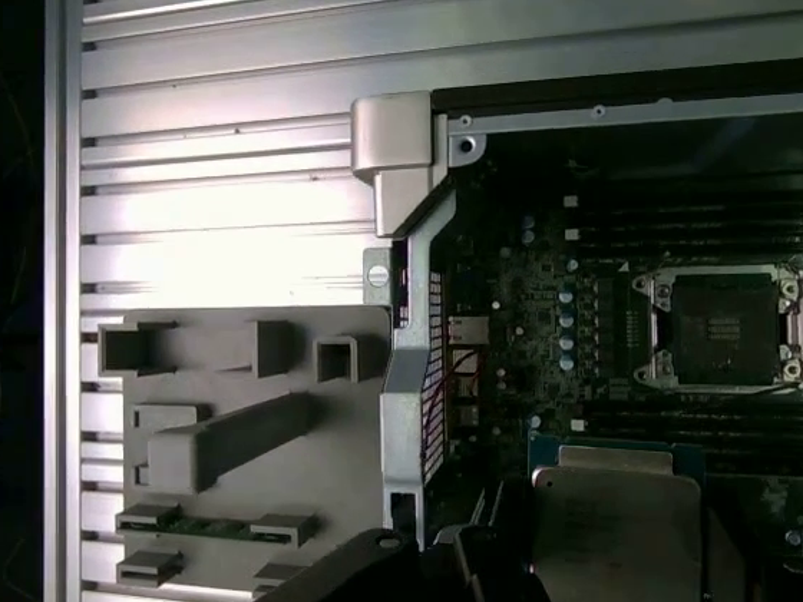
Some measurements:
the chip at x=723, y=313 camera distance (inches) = 13.2
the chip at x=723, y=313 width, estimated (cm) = 6.1
